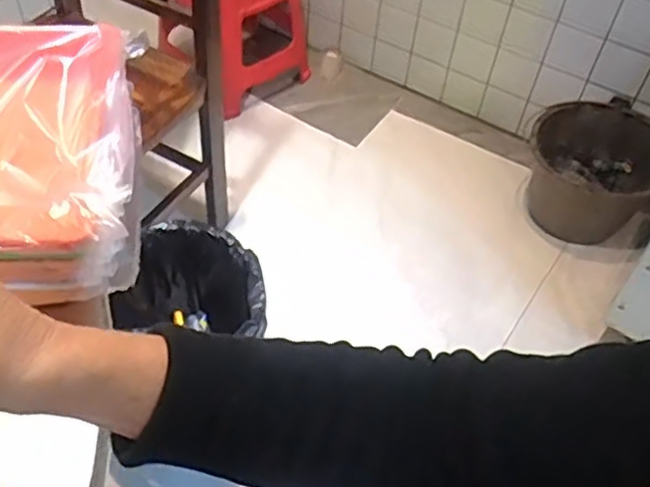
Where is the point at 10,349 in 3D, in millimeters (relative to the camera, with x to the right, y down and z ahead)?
(-119, 40, 252)

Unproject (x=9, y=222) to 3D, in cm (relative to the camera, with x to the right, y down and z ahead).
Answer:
(-18.5, -1.2, 39.6)

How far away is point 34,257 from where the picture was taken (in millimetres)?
406

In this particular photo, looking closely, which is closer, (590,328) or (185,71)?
(185,71)

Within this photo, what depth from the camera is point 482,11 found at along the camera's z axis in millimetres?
1559

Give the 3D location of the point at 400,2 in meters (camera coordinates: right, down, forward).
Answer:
(0.171, -0.559, 1.663)

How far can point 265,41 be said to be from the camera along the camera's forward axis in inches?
76.08

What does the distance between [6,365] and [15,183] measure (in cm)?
22.5

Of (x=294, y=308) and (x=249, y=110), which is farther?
(x=249, y=110)

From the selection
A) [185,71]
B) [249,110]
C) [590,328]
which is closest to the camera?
[185,71]

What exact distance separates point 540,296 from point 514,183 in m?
0.305

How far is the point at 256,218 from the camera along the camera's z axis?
150.4 centimetres

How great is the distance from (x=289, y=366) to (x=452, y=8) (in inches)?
56.35

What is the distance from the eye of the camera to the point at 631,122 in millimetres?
1529

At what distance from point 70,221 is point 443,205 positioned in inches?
47.12

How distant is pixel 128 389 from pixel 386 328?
1.230 m

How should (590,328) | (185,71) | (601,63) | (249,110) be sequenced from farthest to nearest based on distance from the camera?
(249,110), (601,63), (590,328), (185,71)

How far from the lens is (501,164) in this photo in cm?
161.5

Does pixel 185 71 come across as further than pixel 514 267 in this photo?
No

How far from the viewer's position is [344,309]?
1511 millimetres

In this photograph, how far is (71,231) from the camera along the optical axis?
0.394 metres

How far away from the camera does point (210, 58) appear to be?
1.138 m

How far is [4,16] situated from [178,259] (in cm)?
109.5
